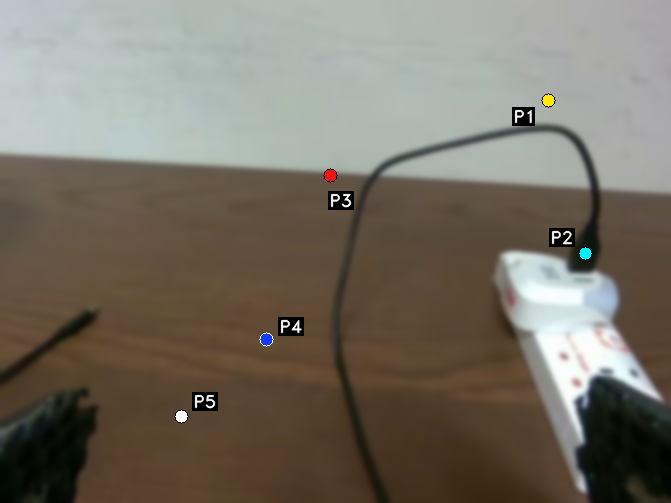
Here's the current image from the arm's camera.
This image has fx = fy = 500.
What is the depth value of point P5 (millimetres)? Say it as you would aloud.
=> two hundred ninety-five millimetres
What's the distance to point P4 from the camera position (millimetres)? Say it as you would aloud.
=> three hundred fifty-six millimetres
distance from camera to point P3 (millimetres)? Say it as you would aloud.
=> six hundred five millimetres
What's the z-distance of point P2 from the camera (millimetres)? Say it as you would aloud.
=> three hundred fifty-two millimetres
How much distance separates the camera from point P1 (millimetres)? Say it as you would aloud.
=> five hundred fifty-seven millimetres
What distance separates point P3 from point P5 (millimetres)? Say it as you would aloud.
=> three hundred seventy-four millimetres
